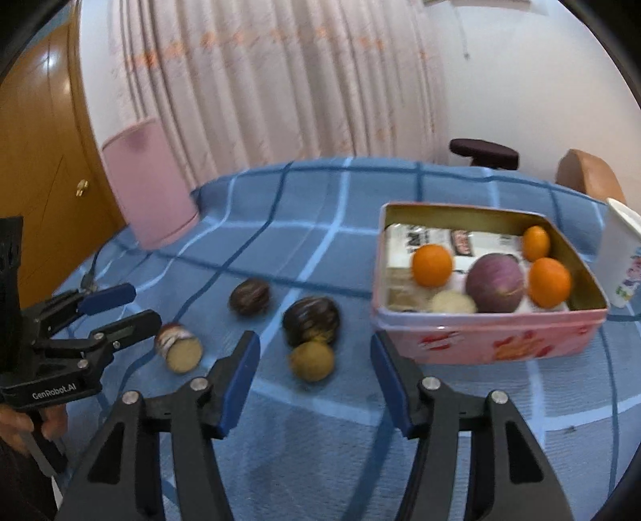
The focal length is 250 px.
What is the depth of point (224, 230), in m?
0.36
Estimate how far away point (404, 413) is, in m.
0.07
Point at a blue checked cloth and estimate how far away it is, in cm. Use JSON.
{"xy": [321, 451], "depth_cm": 11.3}
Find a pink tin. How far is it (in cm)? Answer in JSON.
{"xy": [424, 337], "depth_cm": 12.7}
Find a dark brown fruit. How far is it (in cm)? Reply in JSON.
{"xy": [250, 297], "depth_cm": 19.6}
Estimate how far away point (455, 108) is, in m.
1.65
